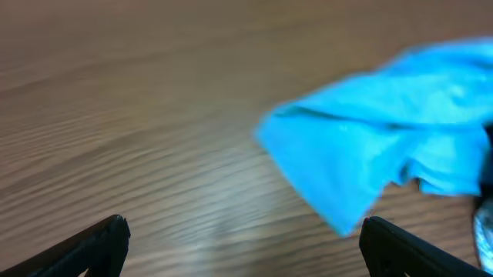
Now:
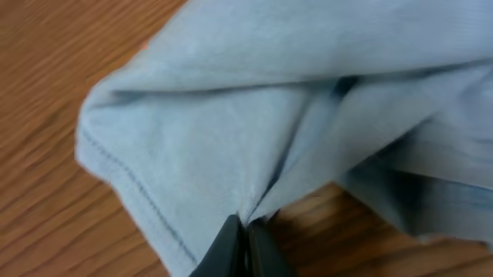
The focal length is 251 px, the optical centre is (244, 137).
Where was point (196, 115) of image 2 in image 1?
[308, 125]
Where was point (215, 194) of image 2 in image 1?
[313, 160]
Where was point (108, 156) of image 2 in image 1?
[258, 134]
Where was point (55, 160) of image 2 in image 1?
[221, 130]
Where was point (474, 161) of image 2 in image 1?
[415, 162]
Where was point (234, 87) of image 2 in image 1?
[328, 117]
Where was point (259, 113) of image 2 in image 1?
[338, 130]
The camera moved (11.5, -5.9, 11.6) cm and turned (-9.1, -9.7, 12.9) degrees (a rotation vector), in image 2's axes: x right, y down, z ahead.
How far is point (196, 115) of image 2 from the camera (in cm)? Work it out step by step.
Same point in image 1: (308, 125)
Lens distortion: small
Corrected for the turn = (308, 125) rotated by (9.1, 9.7, -12.9) degrees = (348, 62)
Parallax in x = 348 − 196 = 152 px
Pixels from centre = 348 − 244 = 104 px
Depth = (focal length × move right − pixels from centre × move ahead) ÷ parallax = (251 × 11.5 − 104 × 11.6) ÷ 152 = (2886.5 − 1206.4) ÷ 152 = 1680.1 ÷ 152 = 11.1 cm
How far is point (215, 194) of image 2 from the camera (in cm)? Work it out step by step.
Same point in image 1: (313, 160)
Lens distortion: small
Corrected for the turn = (313, 160) rotated by (9.1, 9.7, -12.9) degrees = (361, 98)
Parallax in x = 361 − 215 = 146 px
Pixels from centre = 361 − 244 = 117 px
Depth = (focal length × move right − pixels from centre × move ahead) ÷ parallax = (251 × 11.5 − 117 × 11.6) ÷ 146 = (2886.5 − 1357.2) ÷ 146 = 1529.3 ÷ 146 = 10.5 cm
